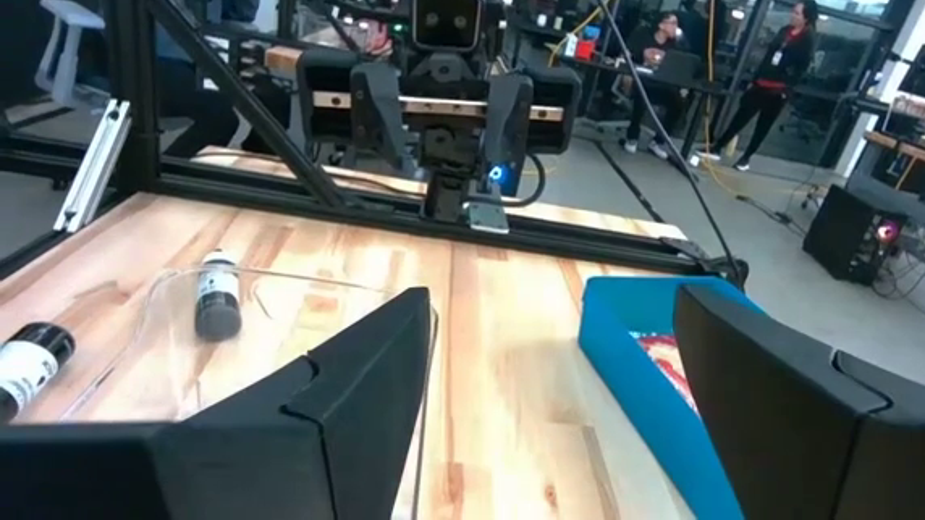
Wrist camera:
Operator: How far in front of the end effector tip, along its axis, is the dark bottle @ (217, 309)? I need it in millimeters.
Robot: Still 266 mm.
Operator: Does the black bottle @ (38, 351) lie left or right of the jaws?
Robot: Hmm, left.
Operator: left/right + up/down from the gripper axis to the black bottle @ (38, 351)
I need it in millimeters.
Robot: Move 320 mm left and 139 mm down.
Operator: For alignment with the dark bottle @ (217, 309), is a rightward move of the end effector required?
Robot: no
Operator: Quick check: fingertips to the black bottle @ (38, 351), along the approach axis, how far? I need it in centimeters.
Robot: The black bottle @ (38, 351): 18.8 cm.
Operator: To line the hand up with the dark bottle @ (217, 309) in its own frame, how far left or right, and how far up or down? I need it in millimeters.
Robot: It's 247 mm left and 152 mm down in the gripper's frame.
